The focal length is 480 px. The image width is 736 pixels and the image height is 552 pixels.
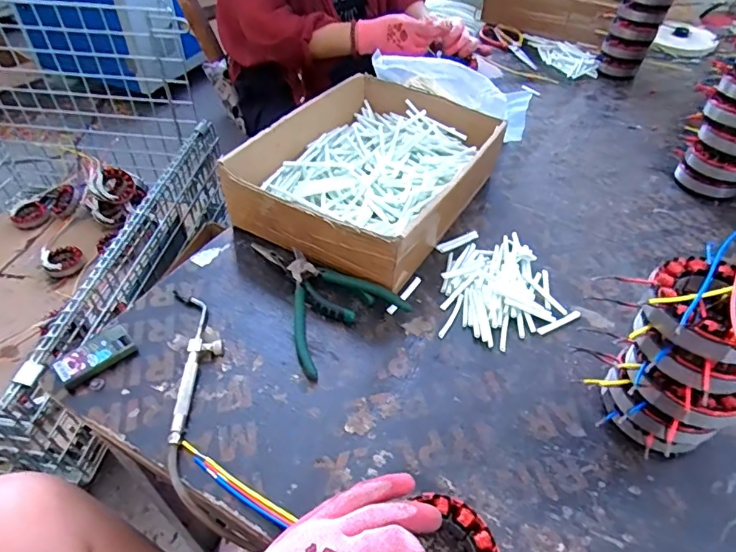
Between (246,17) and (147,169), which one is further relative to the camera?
(147,169)

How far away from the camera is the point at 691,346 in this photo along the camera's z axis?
13.12 inches

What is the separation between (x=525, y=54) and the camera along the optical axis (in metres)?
1.01

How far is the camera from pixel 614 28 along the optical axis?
93.5cm

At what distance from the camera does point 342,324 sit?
19.73 inches

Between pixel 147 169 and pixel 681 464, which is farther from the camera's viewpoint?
pixel 147 169

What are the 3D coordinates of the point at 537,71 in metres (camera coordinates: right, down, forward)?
(0.346, -0.418, 0.978)

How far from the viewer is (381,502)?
0.33 metres

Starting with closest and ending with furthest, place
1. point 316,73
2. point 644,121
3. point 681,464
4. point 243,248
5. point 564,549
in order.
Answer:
point 564,549 → point 681,464 → point 243,248 → point 644,121 → point 316,73

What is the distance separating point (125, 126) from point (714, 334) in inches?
52.00

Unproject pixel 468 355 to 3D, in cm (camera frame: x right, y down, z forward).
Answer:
(10.1, 8.0, 48.0)

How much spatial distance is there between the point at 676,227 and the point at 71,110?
1.31 m

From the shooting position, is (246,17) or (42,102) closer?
(246,17)

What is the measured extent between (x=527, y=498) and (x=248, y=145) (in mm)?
463

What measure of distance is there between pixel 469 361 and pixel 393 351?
0.251 ft

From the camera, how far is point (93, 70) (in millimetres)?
1074

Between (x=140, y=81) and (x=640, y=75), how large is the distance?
1.10 metres

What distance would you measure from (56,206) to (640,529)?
1.40 metres

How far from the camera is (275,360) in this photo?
0.47m

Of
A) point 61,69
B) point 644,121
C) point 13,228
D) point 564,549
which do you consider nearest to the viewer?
point 564,549

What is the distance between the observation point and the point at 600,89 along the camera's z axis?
93.2cm

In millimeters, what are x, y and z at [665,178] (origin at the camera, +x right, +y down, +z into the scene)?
(451, -148, 727)

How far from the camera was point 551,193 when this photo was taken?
2.246 feet
